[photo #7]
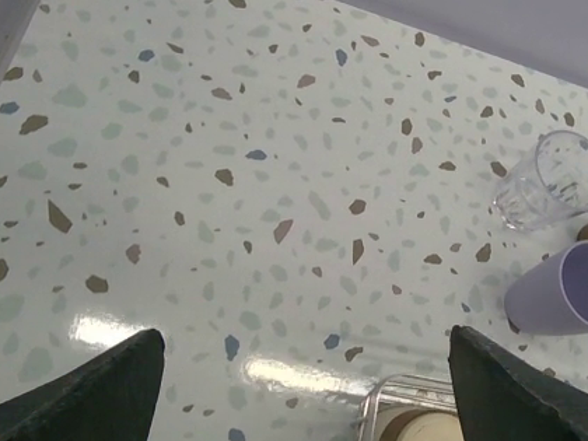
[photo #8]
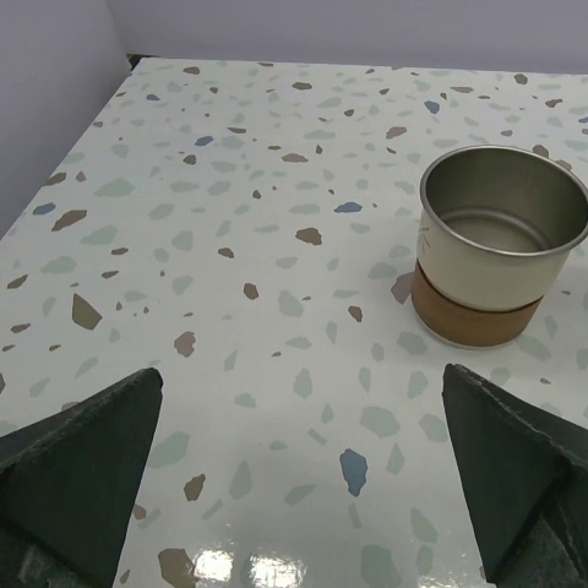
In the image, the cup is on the right.
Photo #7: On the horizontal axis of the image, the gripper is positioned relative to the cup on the left.
